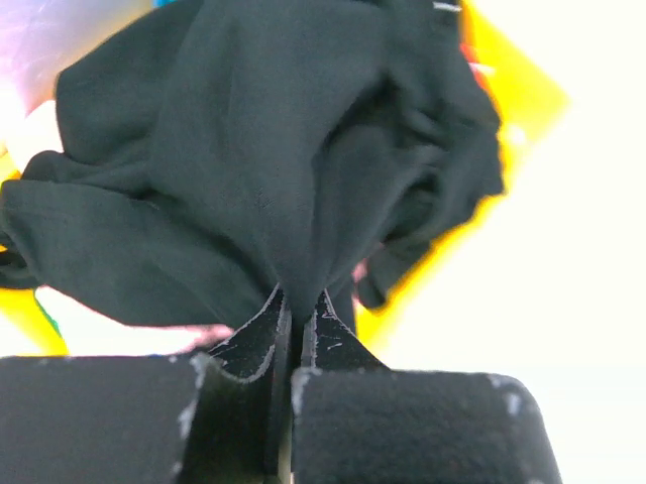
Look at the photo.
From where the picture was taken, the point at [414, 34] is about 20.4 centimeters away.
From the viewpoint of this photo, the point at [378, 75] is 19.2 centimeters away.
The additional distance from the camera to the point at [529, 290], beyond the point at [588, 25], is 7.5 centimeters.
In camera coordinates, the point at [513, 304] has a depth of 31.4 centimeters.
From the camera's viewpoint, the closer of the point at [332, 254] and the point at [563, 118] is the point at [332, 254].
